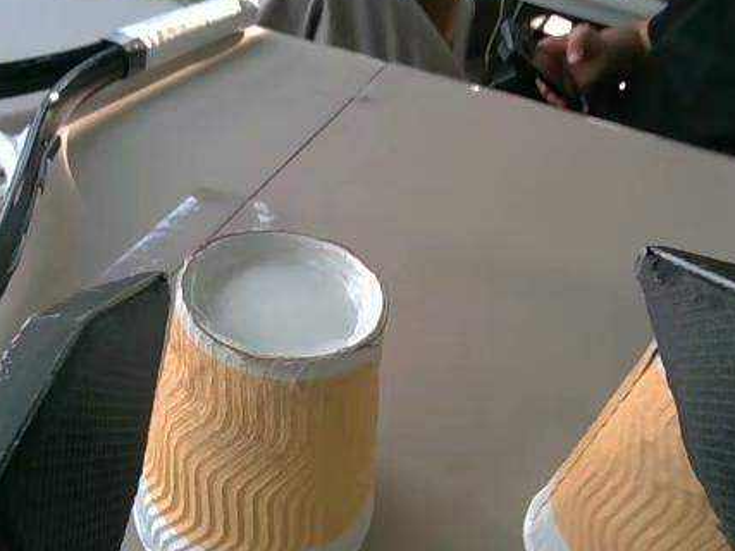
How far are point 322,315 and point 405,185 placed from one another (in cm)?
25.1

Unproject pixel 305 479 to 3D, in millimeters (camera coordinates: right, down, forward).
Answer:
(-16, 52, 173)

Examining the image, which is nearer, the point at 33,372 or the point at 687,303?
the point at 33,372

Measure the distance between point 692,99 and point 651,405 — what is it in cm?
81.2

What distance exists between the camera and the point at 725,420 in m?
0.082

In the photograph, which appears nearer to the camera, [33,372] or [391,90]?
[33,372]

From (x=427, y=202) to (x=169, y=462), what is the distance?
25.5 centimetres

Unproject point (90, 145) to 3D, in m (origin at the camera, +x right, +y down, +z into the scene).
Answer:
(-0.161, -0.076, 0.386)

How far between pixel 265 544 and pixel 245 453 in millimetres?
32

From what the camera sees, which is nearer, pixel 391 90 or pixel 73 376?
pixel 73 376

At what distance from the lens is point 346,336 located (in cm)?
16.8

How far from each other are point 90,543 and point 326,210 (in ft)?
1.018

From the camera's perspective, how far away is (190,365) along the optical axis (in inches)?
6.40

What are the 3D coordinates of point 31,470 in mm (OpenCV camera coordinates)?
(-31, 18, 61)

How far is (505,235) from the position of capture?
0.380 m

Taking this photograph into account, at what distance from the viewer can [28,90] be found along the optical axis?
0.398 m

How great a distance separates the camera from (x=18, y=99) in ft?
1.315

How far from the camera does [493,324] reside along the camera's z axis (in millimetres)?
314

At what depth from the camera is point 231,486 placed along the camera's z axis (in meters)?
0.171

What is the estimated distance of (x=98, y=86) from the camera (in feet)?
1.364

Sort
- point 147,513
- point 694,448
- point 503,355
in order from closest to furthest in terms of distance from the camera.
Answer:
1. point 694,448
2. point 147,513
3. point 503,355

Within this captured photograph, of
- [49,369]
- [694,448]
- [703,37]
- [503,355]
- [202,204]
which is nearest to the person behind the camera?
[49,369]

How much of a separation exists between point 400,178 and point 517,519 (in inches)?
9.30
